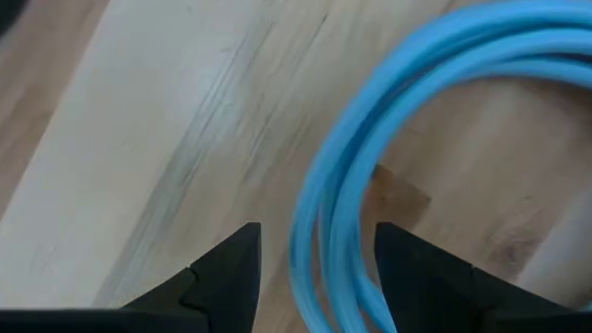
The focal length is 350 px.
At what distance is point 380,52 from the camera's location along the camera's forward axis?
122 mm

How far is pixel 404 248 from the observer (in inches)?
3.36

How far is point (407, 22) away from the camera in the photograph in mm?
121

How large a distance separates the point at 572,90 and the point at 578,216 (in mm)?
45

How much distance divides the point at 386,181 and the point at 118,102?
100 millimetres

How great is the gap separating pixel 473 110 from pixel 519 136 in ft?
0.062

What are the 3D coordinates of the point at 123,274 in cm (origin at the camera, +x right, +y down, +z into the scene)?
(-6.6, 4.1, 13.1)

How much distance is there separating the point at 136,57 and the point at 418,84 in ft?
0.310

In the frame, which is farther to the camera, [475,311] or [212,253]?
[212,253]

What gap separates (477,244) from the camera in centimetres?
12.9

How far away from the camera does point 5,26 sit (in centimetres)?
12.1

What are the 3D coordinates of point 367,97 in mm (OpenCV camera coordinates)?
(22, -21, 108)

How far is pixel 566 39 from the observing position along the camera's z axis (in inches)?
4.10

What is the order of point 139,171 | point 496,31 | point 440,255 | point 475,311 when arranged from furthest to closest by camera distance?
1. point 139,171
2. point 496,31
3. point 440,255
4. point 475,311

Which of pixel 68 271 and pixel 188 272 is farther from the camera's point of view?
pixel 68 271

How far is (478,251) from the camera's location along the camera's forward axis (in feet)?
0.425

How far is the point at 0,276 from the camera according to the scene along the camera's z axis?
131 mm

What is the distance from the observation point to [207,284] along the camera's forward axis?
0.215ft

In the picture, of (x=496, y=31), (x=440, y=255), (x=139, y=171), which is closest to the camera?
(x=440, y=255)

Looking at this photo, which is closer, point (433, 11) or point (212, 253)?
point (212, 253)

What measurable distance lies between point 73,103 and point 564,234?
0.184 m

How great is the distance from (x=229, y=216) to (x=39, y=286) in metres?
0.080

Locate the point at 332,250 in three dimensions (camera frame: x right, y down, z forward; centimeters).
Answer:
(1.2, 2.8, 11.6)
